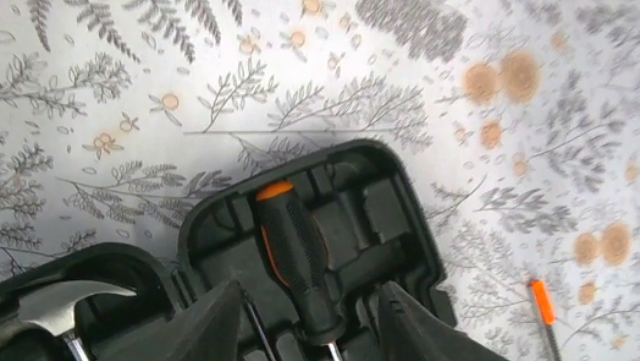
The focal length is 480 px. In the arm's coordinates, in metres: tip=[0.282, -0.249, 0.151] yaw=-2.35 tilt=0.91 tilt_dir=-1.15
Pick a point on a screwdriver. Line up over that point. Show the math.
Screwdriver: pixel (293, 240)
Going straight down, the gripper lands at: (216, 258)
Error right in the picture ~ 0.041 m
Error up in the picture ~ 0.010 m
Picture right, in the arm's axes = (cos(yaw), sin(yaw)) = (cos(-2.35), sin(-2.35)) = (-0.703, -0.711)
Picture up, in the arm's axes = (-sin(yaw), cos(yaw)) = (0.711, -0.703)
Move = error right * picture right + error up * picture up = 0.041 * (-0.703, -0.711) + 0.010 * (0.711, -0.703) = (-0.022, -0.036) m
Target = tip + move = (0.282, -0.249) + (-0.022, -0.036) = (0.260, -0.285) m
Distance to move = sqrt((-0.022)**2 + (-0.036)**2) = 0.042 m
Lined up before moving (within 0.02 m)? 0.042 >= 0.02, so no
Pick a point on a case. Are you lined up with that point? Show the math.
Case: pixel (356, 190)
Going straight down, the gripper lands at: (216, 258)
Error right in the picture ~ 0.086 m
Error up in the picture ~ 0.038 m
Picture right, in the arm's axes = (cos(yaw), sin(yaw)) = (cos(-2.35), sin(-2.35)) = (-0.703, -0.711)
Picture up, in the arm's axes = (-sin(yaw), cos(yaw)) = (0.711, -0.703)
Move = error right * picture right + error up * picture up = 0.086 * (-0.703, -0.711) + 0.038 * (0.711, -0.703) = (-0.033, -0.088) m
Target = tip + move = (0.282, -0.249) + (-0.033, -0.088) = (0.249, -0.337) m
Distance to move = sqrt((-0.033)**2 + (-0.088)**2) = 0.094 m
Lined up (within 0.02 m)? 0.094 >= 0.02, so no
